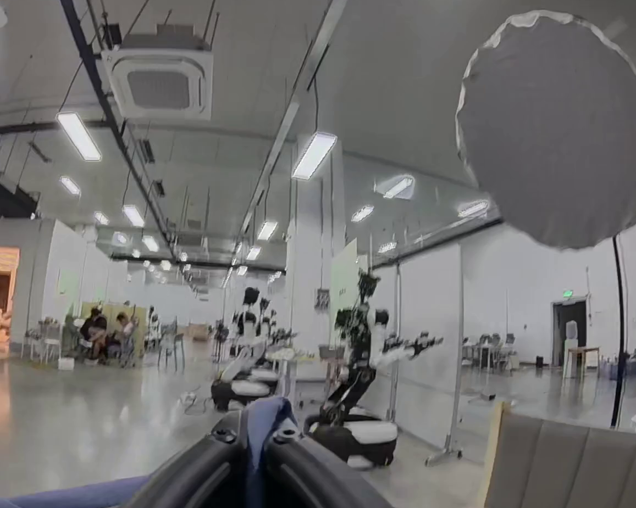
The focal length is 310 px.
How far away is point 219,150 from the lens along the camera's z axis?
685.1cm

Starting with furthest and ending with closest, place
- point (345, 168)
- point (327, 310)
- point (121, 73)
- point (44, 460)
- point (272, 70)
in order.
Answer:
point (345, 168) → point (327, 310) → point (272, 70) → point (121, 73) → point (44, 460)

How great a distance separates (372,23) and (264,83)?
219.2 centimetres

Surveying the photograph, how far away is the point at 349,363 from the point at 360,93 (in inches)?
187.78

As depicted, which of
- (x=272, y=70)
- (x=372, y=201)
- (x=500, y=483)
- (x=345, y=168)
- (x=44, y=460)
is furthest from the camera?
(x=372, y=201)

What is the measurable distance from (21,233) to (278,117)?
6262 mm

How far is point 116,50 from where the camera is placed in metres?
1.994

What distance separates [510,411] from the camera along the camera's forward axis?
2.617 ft

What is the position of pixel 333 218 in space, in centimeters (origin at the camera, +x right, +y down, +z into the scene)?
(34.5, -75.1, 660.7)

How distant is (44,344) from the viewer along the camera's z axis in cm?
416.9

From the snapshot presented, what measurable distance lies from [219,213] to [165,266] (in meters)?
2.137

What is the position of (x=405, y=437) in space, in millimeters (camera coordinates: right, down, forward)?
(950, 1778, 2715)

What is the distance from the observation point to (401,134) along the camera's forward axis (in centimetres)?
643.6

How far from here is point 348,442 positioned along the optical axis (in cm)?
193.8

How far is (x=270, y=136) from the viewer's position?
21.626 feet

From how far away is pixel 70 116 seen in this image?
2.794 meters

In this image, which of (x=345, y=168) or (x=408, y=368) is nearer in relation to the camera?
(x=408, y=368)

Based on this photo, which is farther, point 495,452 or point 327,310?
point 327,310

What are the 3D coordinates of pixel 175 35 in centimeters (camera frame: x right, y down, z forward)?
(-119.2, -210.5, 227.9)

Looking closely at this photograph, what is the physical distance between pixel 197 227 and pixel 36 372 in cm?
576.7

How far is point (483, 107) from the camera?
1.037 metres

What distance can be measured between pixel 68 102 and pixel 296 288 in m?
5.660
